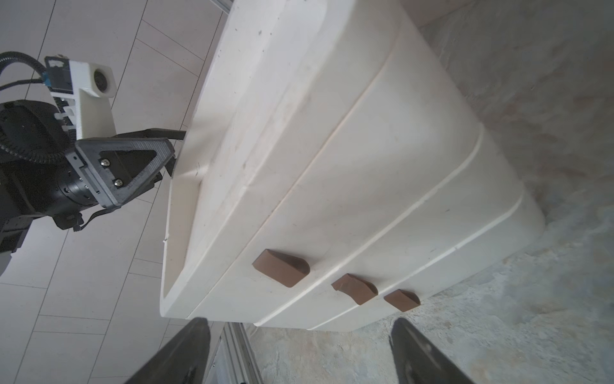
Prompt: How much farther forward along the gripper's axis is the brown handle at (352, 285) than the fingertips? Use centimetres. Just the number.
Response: 7.0

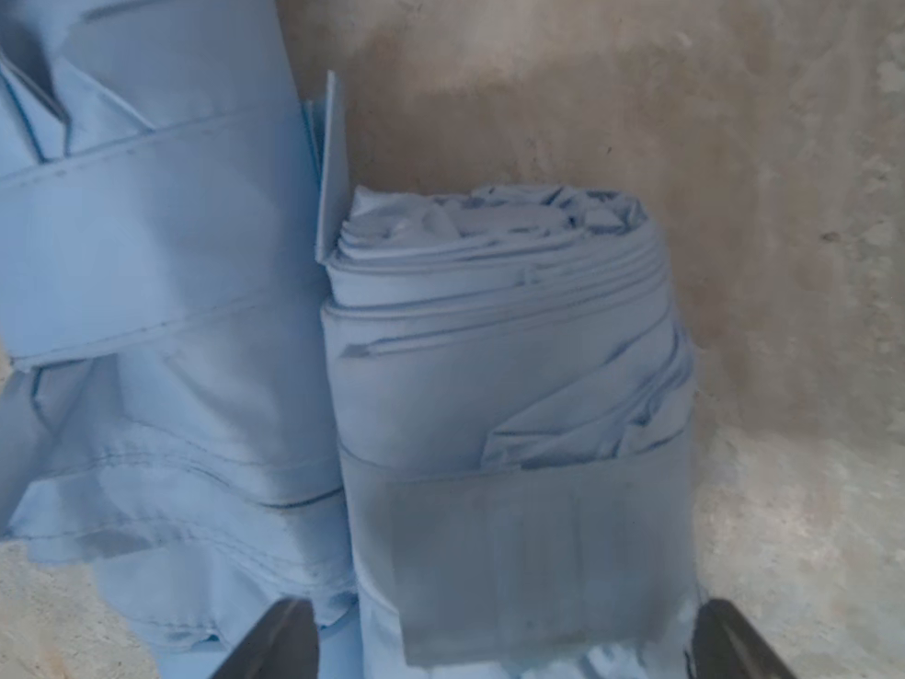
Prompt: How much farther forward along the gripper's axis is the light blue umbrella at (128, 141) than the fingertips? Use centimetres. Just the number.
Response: 3.4

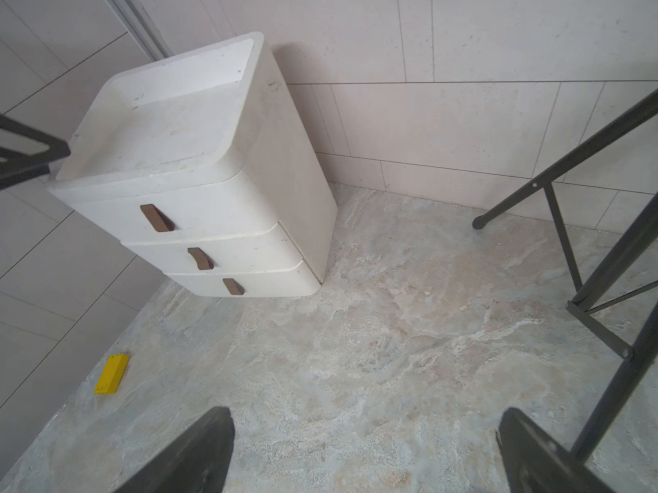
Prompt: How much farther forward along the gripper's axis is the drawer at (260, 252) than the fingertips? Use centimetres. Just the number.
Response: 28.2

